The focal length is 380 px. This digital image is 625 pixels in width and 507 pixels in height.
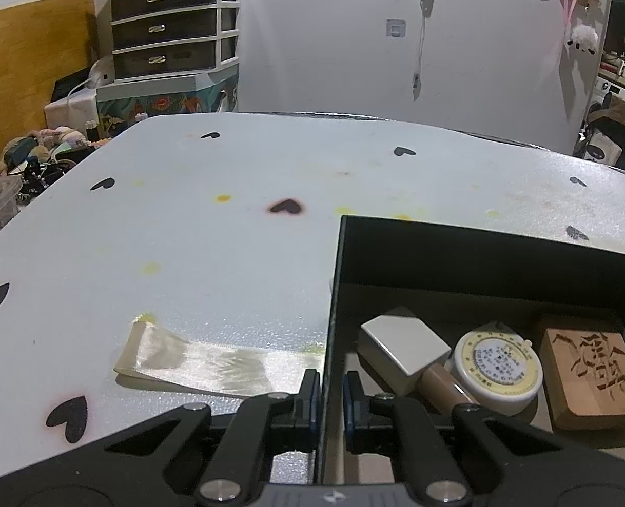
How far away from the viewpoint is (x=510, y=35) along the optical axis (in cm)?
89.6

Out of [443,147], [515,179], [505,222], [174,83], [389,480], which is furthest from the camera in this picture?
[174,83]

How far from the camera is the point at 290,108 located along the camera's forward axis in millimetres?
1159

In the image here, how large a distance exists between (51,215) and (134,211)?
106 millimetres

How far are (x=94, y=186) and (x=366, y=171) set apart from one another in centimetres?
30.3

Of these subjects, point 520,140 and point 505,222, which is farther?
point 520,140

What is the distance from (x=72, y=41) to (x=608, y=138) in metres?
1.752

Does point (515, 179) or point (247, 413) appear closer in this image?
point (247, 413)

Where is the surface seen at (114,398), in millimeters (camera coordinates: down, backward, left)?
(75, -176, 108)

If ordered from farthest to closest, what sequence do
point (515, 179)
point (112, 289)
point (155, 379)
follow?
point (515, 179) > point (112, 289) > point (155, 379)

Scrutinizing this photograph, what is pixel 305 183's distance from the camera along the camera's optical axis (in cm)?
37.1

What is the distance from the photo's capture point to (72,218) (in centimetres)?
32.5

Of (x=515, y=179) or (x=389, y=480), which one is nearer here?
(x=389, y=480)

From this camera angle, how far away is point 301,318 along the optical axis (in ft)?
0.749

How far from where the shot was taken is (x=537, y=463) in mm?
55

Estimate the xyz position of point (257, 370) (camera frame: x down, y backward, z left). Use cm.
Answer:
(6.1, -19.4, 2.9)

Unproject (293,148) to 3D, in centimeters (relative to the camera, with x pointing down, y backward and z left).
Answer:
(-12.6, -44.8, 2.4)

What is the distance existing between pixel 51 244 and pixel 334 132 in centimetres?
36.9

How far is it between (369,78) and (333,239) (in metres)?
0.950

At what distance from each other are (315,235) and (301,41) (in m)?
0.972

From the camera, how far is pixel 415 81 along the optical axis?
1050 millimetres

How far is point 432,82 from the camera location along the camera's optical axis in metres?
1.042

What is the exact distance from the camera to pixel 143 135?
50.3 centimetres
